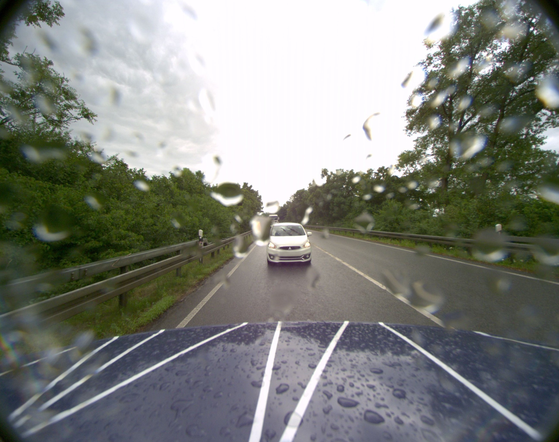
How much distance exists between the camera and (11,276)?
326cm

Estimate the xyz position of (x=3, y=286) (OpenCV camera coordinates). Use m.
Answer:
(-4.66, 1.07, 3.30)

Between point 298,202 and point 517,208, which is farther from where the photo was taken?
point 298,202

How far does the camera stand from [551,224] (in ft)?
23.0

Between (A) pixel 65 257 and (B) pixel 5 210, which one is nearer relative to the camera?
(B) pixel 5 210

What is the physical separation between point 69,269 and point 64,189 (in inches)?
146

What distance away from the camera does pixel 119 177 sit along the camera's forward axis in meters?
8.80

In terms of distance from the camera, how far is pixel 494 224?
344 inches

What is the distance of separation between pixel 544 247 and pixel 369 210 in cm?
1637

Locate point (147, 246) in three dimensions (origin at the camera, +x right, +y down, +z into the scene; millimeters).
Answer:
(-4465, 786, 6583)

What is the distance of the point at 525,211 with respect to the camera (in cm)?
737

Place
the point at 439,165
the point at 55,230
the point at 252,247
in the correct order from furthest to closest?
the point at 439,165
the point at 252,247
the point at 55,230

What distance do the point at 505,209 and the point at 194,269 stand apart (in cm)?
1320

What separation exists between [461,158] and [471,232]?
14.7 m

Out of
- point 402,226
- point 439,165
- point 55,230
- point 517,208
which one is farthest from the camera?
point 439,165

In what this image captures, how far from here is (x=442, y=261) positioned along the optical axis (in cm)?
730

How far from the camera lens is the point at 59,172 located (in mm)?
5836

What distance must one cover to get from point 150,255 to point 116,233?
193cm

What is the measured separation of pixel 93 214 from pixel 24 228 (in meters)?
1.16

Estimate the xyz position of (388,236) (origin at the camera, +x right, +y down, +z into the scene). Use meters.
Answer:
(6.99, 0.87, 12.66)

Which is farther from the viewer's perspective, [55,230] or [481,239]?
[481,239]

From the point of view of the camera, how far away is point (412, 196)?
22.7m

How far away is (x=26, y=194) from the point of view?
13.4 ft
